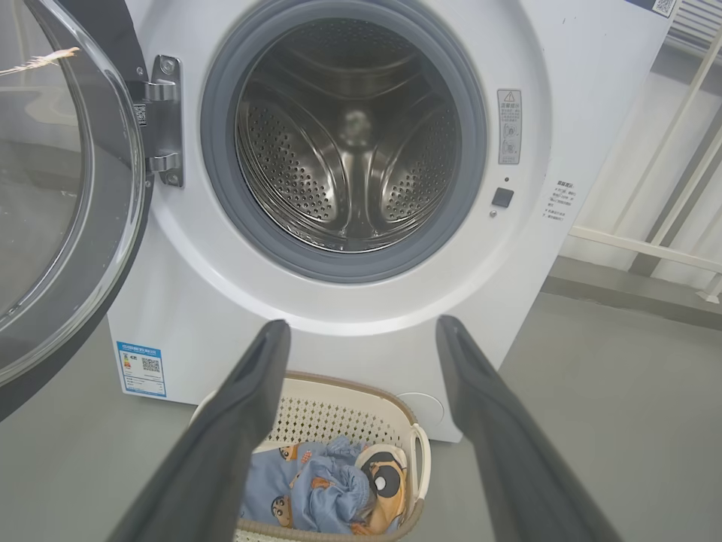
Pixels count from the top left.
1. Roughly how far is the spot at (453, 144) from the spot at (359, 178) in the actual scene in millimeters?
128mm
2. How far is the spot at (708, 287) away from the spot at (484, 202) in millimeters?
1483mm
3. Tell me the distance from the camera to the spot at (484, 202). Use millimeters.
441mm
4. In this picture, how far from the camera is the spot at (328, 502) in millimeters?
407mm
5. Estimate how far from the lens the spot at (357, 284) is. Use millimeters.
503mm
6. What's the range from the camera to the spot at (700, 510) in millimeters?
618mm
7. Work out how far the spot at (700, 510) is from the spot at (357, 284). Use millimeters.
743mm
